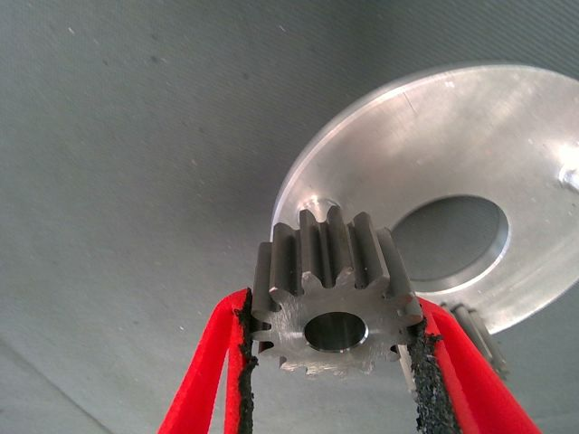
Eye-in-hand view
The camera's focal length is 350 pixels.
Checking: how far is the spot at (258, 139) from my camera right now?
11.7 cm
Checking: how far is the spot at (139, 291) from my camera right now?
15.4 cm
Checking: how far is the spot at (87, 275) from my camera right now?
14.7 cm
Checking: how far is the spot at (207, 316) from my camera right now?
16.6 cm
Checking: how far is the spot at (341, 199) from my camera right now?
12.5 cm
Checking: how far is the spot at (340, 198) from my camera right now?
12.5 cm
